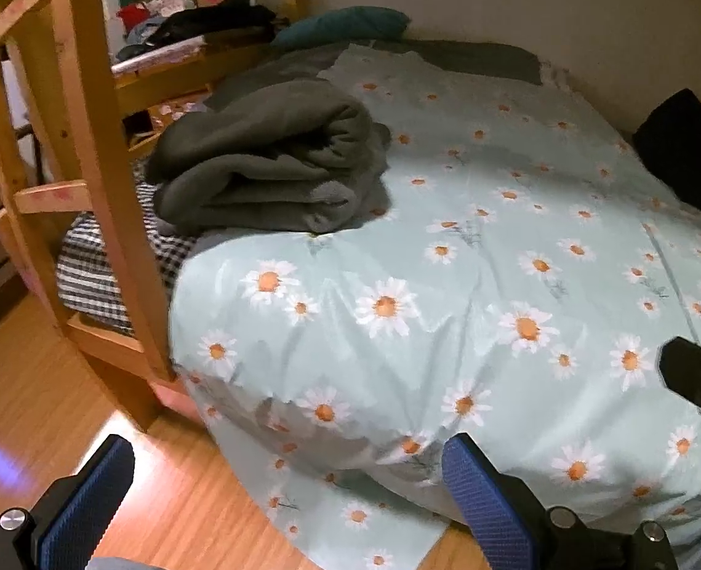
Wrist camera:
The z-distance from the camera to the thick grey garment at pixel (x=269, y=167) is forty-one centimetres.
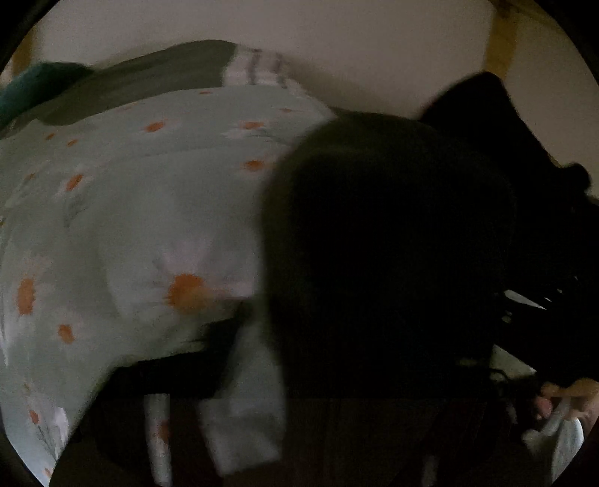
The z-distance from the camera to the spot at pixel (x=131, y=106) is twenty-three centimetres.
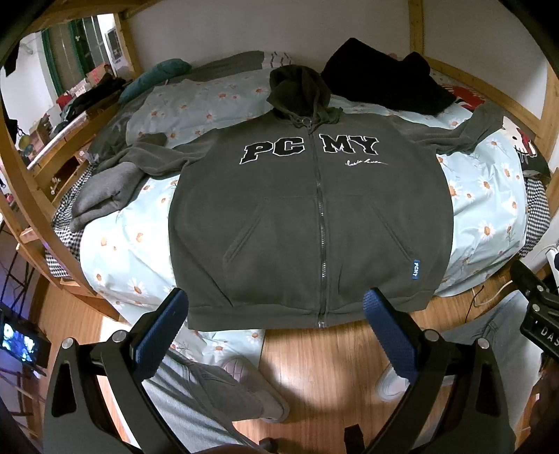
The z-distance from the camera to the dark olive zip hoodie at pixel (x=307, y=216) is forty-three centimetres.
